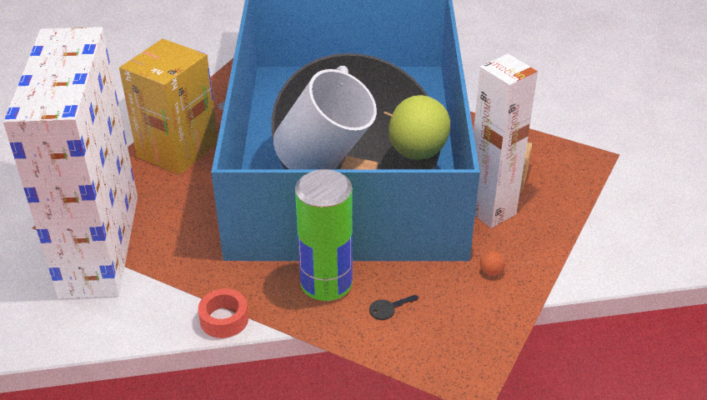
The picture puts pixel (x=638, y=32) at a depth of 131.8 cm.
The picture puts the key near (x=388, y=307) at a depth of 90.7 cm.
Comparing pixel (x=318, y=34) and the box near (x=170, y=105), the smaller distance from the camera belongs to the box near (x=170, y=105).
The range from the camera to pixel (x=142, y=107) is 103.2 cm.
